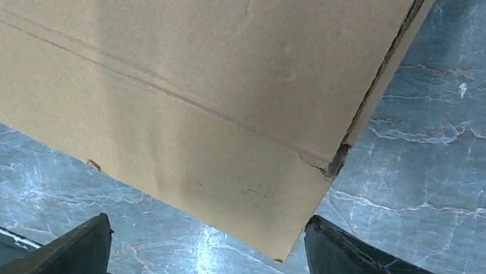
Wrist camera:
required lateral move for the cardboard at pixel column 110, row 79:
left
